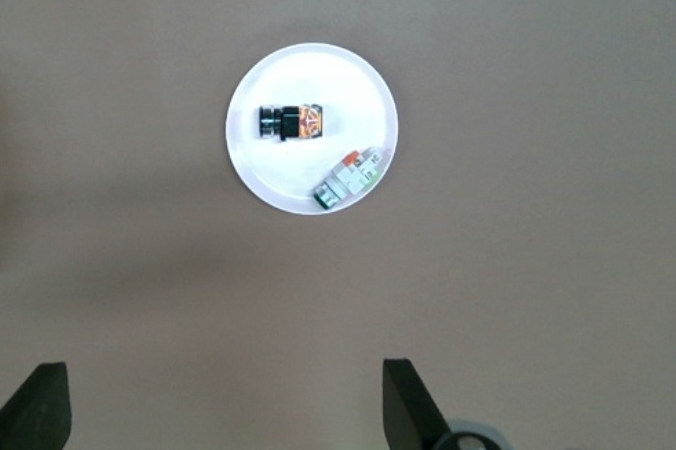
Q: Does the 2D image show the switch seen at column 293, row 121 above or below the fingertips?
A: above
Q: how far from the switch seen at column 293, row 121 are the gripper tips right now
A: approx 41.5 cm
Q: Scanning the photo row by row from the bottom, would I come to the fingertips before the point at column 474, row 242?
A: yes
